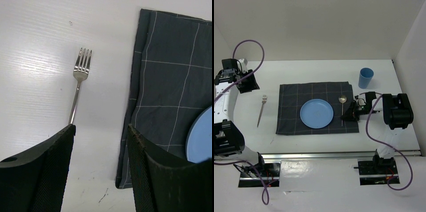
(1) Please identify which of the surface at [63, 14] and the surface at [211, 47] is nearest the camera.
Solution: It's the surface at [63, 14].
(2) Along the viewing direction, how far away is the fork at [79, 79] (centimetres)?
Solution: 32 cm from the camera.
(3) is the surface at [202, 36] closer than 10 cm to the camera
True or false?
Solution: False
